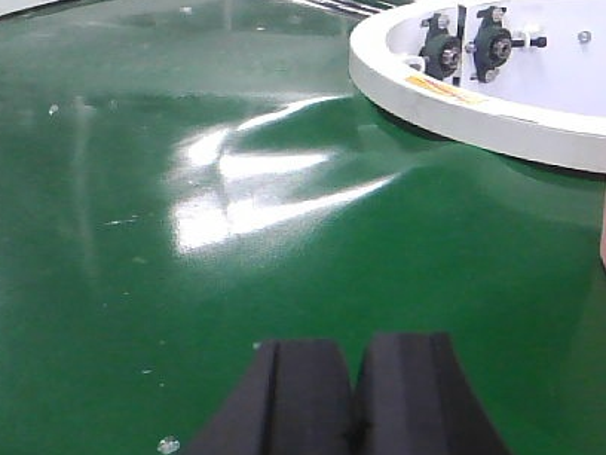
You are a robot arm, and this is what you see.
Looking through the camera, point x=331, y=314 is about 0.41 m away.
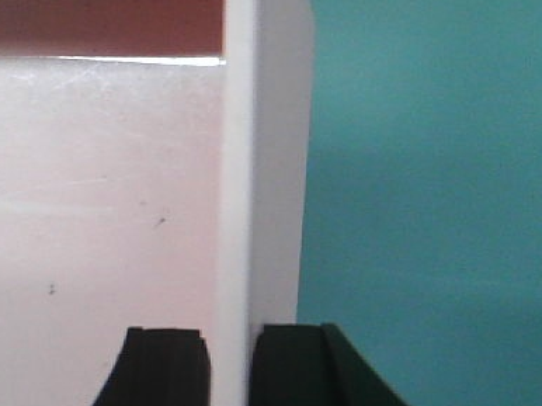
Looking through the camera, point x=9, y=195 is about 0.20 m away.
